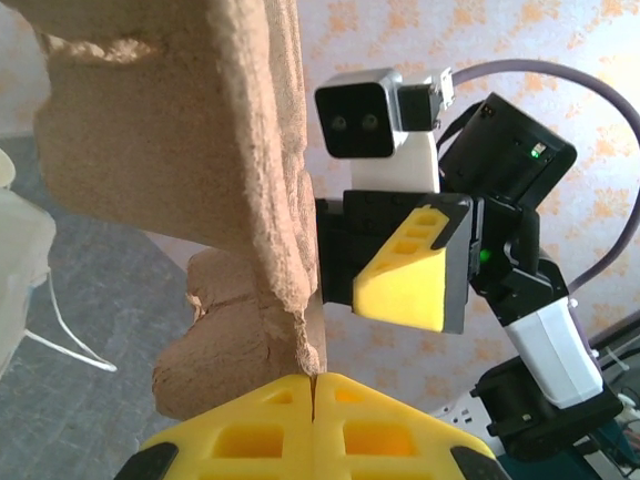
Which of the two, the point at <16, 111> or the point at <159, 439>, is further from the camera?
The point at <16, 111>.

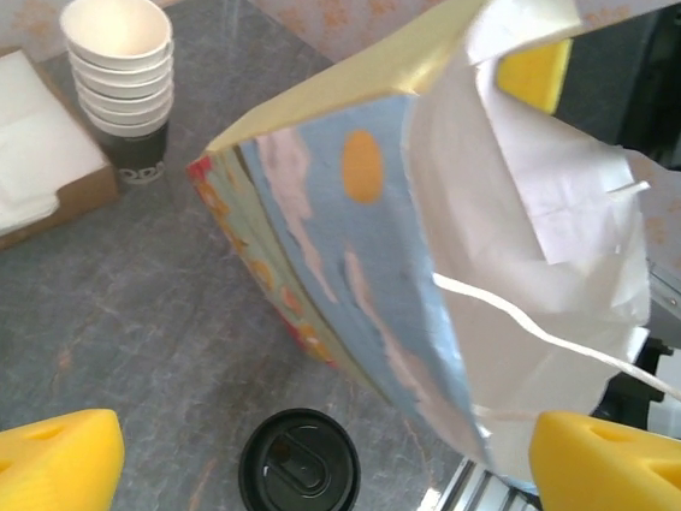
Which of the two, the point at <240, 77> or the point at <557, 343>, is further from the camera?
The point at <240, 77>.

